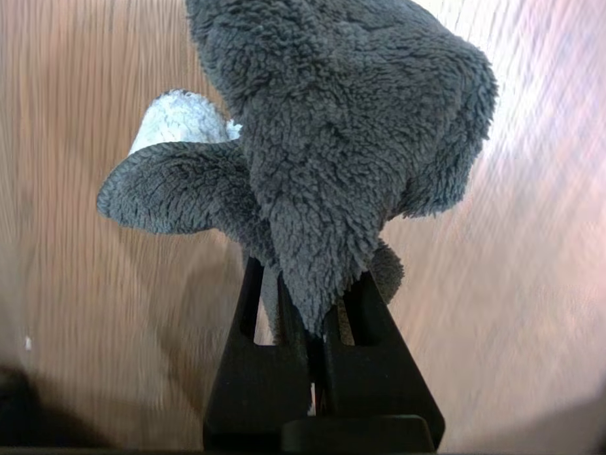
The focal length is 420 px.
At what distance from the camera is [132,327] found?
0.435m

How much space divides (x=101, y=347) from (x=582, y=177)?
495 millimetres

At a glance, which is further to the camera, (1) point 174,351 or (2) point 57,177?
(1) point 174,351

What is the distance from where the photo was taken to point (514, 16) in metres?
0.321

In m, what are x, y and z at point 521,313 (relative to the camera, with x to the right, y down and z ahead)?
(0.201, 0.080, 0.411)

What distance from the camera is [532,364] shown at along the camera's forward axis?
17.03 inches

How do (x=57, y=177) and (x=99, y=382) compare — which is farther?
(x=99, y=382)

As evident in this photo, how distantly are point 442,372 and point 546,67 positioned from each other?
0.952 feet

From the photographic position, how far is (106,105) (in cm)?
35.2

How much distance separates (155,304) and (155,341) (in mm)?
47

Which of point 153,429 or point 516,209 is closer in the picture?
point 516,209

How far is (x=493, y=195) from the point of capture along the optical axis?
369mm

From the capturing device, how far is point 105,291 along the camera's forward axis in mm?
421

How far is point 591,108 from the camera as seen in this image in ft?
1.127

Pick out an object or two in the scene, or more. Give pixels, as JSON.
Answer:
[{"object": "cloth", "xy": [329, 156]}]

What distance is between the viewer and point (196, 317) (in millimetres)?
427

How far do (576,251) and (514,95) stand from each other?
5.98 inches

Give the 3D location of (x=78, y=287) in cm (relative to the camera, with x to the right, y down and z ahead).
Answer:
(-23.9, 6.3, 42.1)
